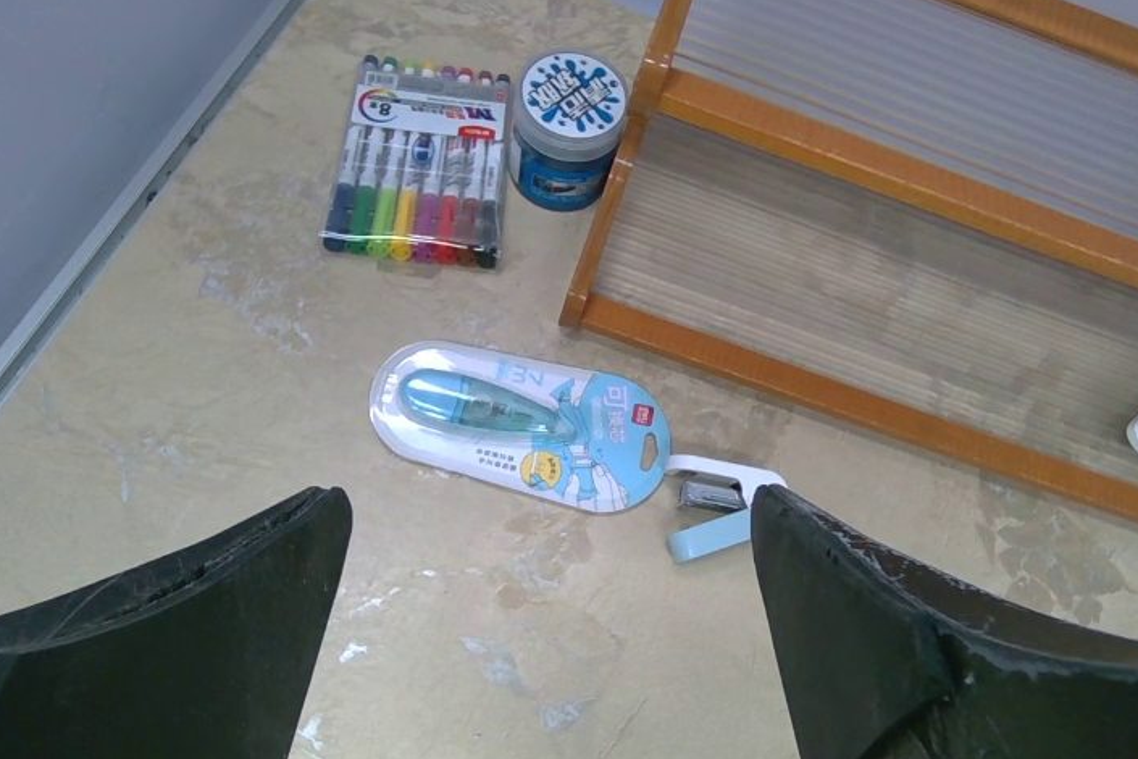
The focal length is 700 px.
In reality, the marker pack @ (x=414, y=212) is 3.8 inches wide.
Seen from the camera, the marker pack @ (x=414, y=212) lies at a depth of 16.0 inches.
